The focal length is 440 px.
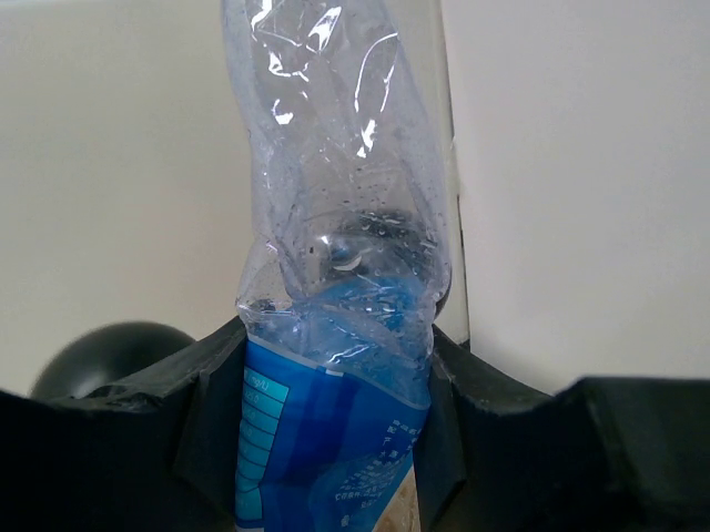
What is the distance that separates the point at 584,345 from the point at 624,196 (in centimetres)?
20.3

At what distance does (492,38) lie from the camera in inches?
19.48

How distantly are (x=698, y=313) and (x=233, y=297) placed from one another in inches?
18.81

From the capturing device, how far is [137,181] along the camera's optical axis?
1.341 ft

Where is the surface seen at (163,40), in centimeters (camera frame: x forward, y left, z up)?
(39.3, 17.4, 20.9)

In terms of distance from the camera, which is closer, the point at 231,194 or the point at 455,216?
the point at 231,194

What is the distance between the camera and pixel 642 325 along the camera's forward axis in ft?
1.54

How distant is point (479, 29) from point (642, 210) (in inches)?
10.72

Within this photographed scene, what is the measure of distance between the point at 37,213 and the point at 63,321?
10.4 cm

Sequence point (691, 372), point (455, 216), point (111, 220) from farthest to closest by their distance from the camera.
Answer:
point (455, 216) > point (691, 372) > point (111, 220)

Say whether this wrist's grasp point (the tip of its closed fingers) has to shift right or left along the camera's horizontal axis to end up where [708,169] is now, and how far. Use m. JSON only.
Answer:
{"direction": "right", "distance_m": 0.309}

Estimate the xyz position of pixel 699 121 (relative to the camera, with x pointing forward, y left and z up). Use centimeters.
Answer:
(36.3, -29.0, 12.5)

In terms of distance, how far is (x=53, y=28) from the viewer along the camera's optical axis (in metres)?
0.35

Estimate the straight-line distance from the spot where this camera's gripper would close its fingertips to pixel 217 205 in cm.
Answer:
34.6

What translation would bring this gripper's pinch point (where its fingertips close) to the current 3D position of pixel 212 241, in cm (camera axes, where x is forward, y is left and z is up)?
(31.4, 14.6, 4.8)

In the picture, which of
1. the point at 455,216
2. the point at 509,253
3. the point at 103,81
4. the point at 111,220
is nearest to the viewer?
the point at 103,81

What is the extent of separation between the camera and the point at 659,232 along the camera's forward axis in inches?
16.60

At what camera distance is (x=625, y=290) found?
1.558ft

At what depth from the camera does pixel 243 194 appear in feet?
1.53

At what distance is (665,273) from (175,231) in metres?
0.49

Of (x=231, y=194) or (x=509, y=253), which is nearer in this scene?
(x=231, y=194)

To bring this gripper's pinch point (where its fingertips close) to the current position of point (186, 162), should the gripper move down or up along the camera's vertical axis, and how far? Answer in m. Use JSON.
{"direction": "up", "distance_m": 0.123}

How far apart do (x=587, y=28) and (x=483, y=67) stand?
132 millimetres

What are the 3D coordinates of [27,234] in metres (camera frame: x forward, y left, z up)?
(0.373, 0.284, 0.031)

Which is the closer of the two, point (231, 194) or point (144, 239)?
point (144, 239)

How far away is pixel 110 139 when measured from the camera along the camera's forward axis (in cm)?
38.8

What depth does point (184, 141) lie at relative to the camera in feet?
1.39
